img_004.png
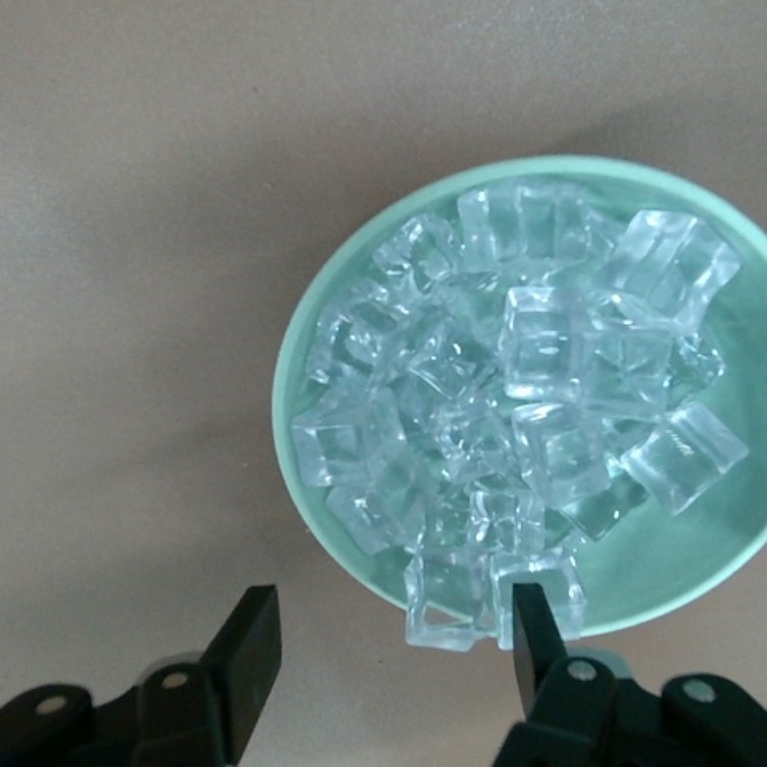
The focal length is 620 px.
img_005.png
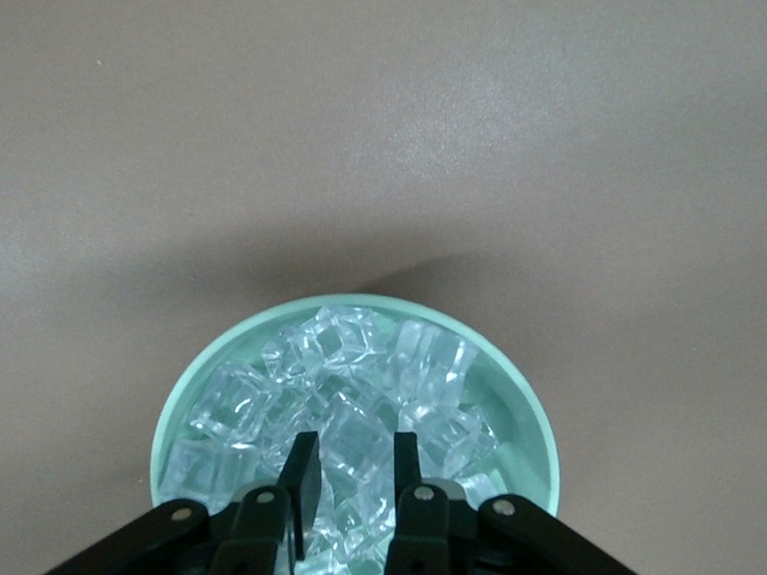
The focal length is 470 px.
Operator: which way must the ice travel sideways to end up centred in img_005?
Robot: right
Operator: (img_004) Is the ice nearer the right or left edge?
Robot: right
